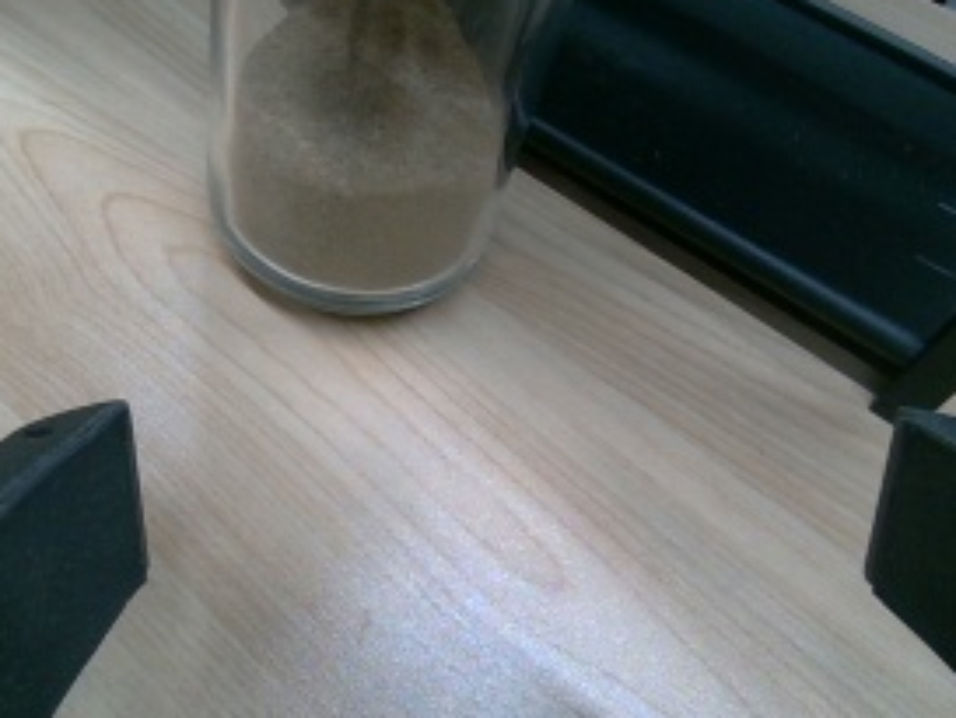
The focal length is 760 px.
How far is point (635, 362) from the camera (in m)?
0.170
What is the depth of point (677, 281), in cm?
19.3
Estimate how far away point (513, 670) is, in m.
0.117
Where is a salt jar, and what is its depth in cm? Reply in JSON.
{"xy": [379, 50], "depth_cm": 11.5}
